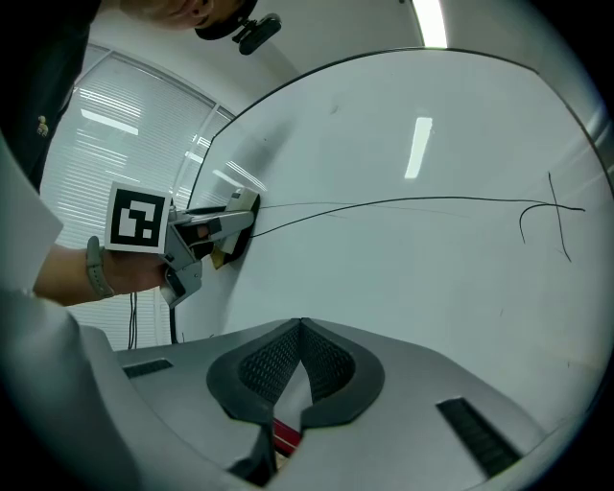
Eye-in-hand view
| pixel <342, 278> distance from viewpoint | 14.8 centimeters. |
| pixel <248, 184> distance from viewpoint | 26.7 centimeters. |
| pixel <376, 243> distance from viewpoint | 13.7 centimeters. |
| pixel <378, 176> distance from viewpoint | 14.6 centimeters. |
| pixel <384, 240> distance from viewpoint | 13.4 centimeters. |
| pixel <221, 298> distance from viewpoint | 25.0 centimeters. |
